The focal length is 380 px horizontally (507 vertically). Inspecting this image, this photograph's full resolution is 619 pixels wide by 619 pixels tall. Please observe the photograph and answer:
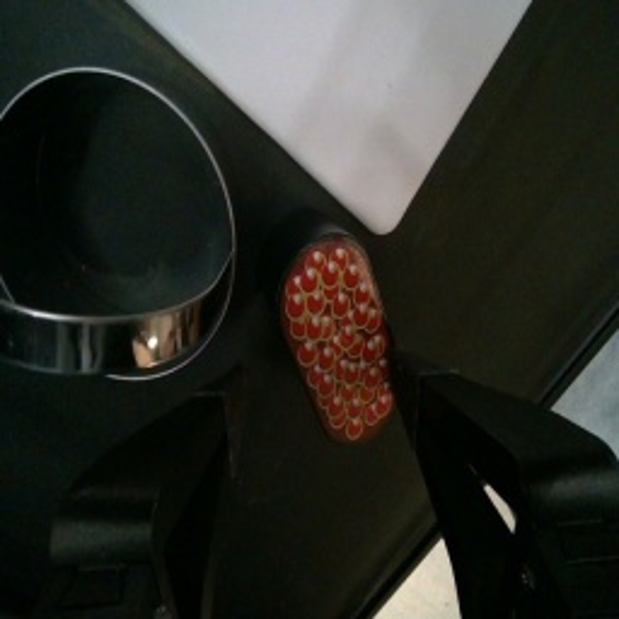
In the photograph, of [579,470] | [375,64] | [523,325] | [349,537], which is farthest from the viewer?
[349,537]

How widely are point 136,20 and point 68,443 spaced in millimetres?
143

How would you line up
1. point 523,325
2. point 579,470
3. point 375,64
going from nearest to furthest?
point 579,470 → point 375,64 → point 523,325

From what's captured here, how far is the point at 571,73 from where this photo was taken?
0.130m

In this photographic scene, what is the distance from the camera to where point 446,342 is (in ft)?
0.548

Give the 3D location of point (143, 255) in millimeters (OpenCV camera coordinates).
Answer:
(-65, -17, 146)

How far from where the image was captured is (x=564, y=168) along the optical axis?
0.467ft

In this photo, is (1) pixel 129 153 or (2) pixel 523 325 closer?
(1) pixel 129 153

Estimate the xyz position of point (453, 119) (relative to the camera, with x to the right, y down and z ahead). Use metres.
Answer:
(0.051, -0.051, 0.134)

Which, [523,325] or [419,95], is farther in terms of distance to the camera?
[523,325]

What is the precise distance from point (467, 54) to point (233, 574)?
0.223 m

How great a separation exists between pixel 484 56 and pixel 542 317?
8.8cm

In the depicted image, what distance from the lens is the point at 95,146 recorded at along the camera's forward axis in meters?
0.131

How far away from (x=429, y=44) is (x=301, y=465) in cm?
14.7

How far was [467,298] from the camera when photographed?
160mm

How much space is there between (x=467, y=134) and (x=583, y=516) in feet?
0.330

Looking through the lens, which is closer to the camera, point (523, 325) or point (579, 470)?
point (579, 470)

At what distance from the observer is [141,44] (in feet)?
0.396

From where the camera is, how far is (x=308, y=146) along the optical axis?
13.4 centimetres

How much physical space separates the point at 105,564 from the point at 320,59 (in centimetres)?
11.9

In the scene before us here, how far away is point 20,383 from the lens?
0.540 feet

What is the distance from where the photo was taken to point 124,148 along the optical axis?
13.2cm

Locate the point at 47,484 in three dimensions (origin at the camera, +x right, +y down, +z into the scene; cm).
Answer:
(-13.1, 6.4, 18.6)
